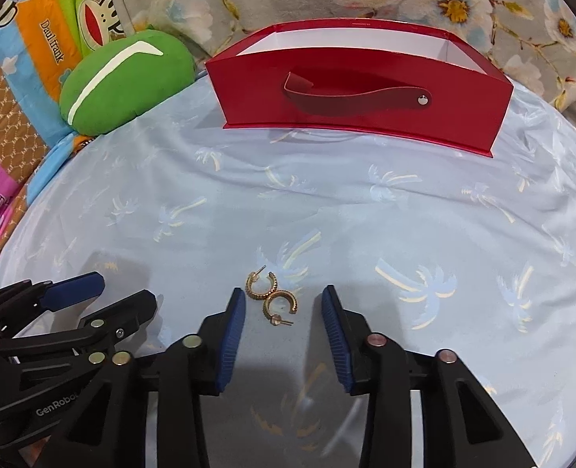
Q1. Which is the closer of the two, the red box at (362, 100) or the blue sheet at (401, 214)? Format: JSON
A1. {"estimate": "blue sheet"}

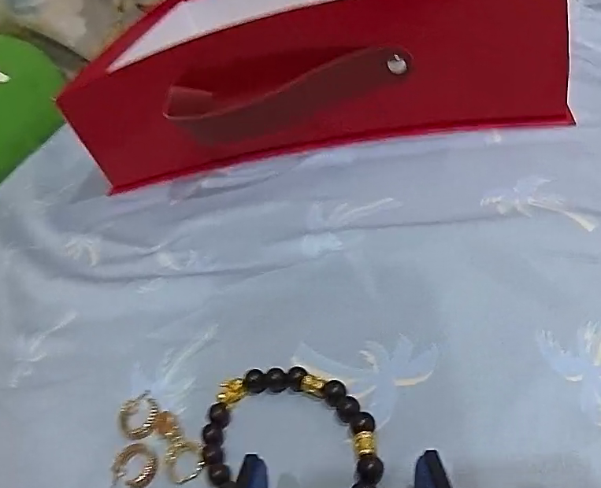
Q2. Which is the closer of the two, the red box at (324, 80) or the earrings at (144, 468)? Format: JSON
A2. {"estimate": "earrings"}

